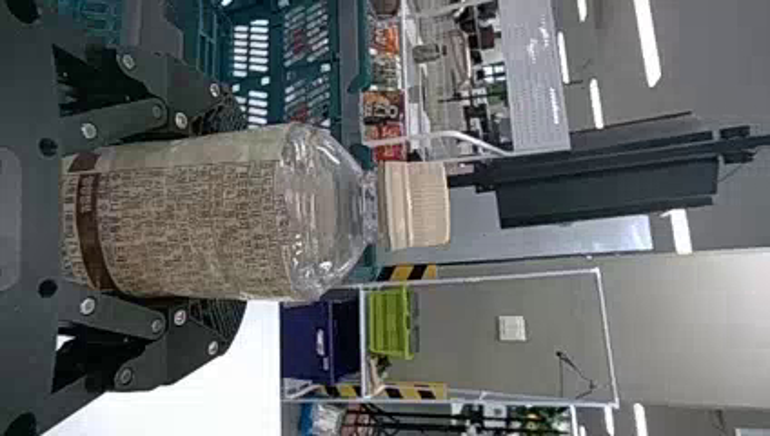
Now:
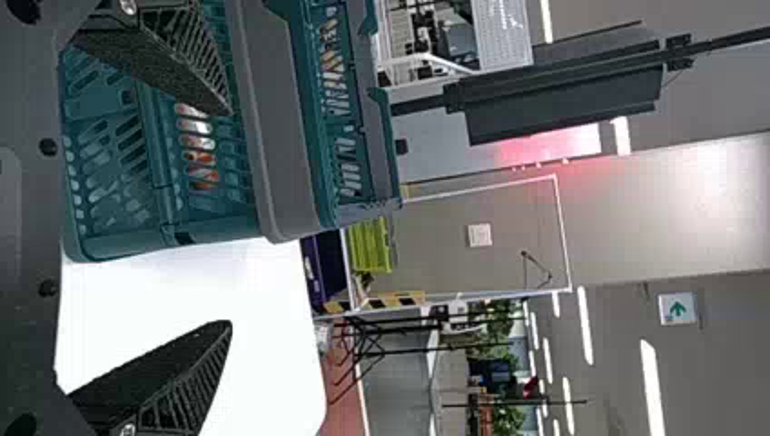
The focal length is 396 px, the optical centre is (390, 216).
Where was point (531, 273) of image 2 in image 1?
[568, 379]
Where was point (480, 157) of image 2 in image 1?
[516, 242]
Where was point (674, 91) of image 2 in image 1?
[739, 191]
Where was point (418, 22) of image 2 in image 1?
[471, 113]
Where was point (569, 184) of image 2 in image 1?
[615, 280]
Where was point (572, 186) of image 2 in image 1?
[620, 283]
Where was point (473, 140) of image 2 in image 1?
[503, 223]
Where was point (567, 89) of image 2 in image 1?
[608, 176]
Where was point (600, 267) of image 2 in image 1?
[654, 383]
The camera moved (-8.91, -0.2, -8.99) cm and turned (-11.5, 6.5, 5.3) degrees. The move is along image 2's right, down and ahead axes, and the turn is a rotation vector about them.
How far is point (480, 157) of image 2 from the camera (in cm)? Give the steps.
Match in image 1: (516, 242)
Lens distortion: small
Corrected for the turn = (516, 242) rotated by (11.5, -6.5, -5.3) degrees = (467, 153)
Disparity in x = 467 - 480 = -13 px
Pixels from centre = 467 - 390 = 77 px
Depth = (focal length · move right - pixels from centre · move ahead) / disparity = (396 · (-8.91) - 77 · (-8.99)) / (-13) = (-3528.36 - (-692.23)) / (-13) = -2836.13 / (-13) = 218.2 cm
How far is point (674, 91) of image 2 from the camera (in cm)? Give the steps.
Match in image 1: (739, 191)
Lens distortion: small
Corrected for the turn = (739, 191) rotated by (11.5, -6.5, -5.3) degrees = (671, 86)
Disparity in y = 86 - 91 = -5 px, too small to triangulate
Estimated depth ≈ 278.0 cm
